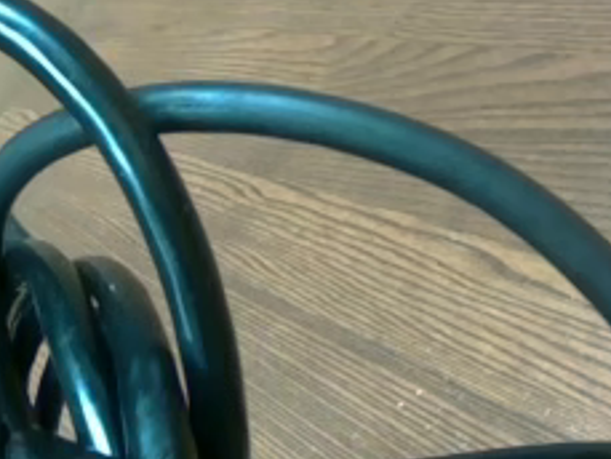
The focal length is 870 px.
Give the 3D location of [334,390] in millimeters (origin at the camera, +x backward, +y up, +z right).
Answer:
(-447, -84, 14)

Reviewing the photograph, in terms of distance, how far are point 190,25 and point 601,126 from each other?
45.1 centimetres

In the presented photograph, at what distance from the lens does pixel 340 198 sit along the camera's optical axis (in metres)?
0.536

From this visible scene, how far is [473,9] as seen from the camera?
568mm

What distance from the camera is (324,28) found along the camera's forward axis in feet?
2.170

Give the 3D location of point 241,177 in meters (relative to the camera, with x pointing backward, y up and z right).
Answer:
(-0.607, 0.036, -0.046)

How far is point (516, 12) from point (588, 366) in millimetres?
250

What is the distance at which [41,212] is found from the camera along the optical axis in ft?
2.486

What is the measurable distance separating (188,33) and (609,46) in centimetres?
41.9

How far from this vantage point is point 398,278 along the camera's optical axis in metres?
0.469

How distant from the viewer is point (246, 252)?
556 mm

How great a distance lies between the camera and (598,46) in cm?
48.5

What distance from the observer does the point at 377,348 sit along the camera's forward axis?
448 mm

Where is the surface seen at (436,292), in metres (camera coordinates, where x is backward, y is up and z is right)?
(-0.448, -0.032, 0.065)

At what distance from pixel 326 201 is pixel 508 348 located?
17.4cm

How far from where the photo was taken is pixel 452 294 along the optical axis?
1.448 ft
